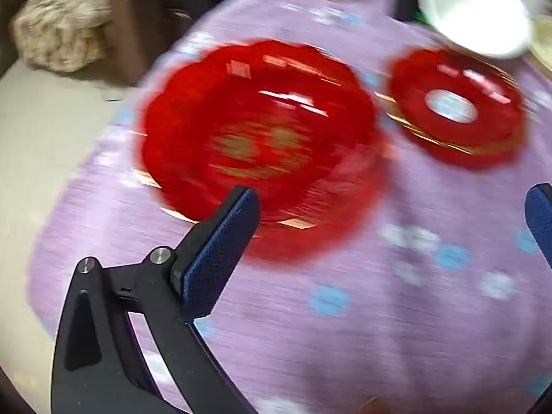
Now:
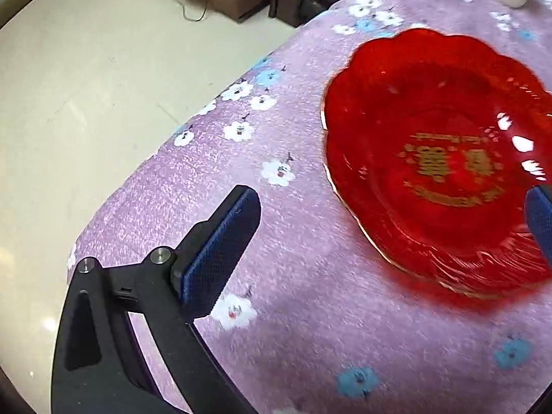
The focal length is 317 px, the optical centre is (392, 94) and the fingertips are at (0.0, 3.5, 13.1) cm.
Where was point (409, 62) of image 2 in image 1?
[209, 75]
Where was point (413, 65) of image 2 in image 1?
[213, 76]
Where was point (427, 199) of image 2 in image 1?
[237, 177]
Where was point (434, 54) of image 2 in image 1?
[235, 63]
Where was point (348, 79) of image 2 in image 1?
[159, 100]
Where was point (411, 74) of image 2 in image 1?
[214, 84]
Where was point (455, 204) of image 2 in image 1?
[262, 177]
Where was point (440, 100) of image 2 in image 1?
[246, 97]
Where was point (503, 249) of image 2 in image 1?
[301, 204]
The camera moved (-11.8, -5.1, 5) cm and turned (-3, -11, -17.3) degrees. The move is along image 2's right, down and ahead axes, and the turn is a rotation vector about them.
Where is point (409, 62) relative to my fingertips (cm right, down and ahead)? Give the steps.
Match in image 1: (209, 75)
Lens distortion: too large to triangulate
Estimated depth ≈ 24.0 cm
Right of the camera = (x − centre x) × depth ÷ focal length = (409 − 392) × 24.0 ÷ 317 = 1.3 cm
Down from the camera = (y − centre y) × depth ÷ focal length = (62 − 94) × 24.0 ÷ 317 = -2.4 cm
From the fingertips = (right, down, depth) − fingertips = (1.3, -2.4, 24.0) − (0.0, 3.5, 13.1) = (1.3, -5.9, 10.9) cm
Is that point where the fingertips would close? no
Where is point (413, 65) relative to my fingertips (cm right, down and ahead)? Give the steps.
Match in image 1: (213, 76)
Lens distortion: too large to triangulate
Estimated depth ≈ 24.2 cm
Right of the camera = (x − centre x) × depth ÷ focal length = (413 − 392) × 24.2 ÷ 317 = 1.6 cm
Down from the camera = (y − centre y) × depth ÷ focal length = (65 − 94) × 24.2 ÷ 317 = -2.2 cm
From the fingertips = (right, down, depth) − fingertips = (1.6, -2.2, 24.2) − (0.0, 3.5, 13.1) = (1.6, -5.7, 11.1) cm
Is that point where the fingertips would close? no
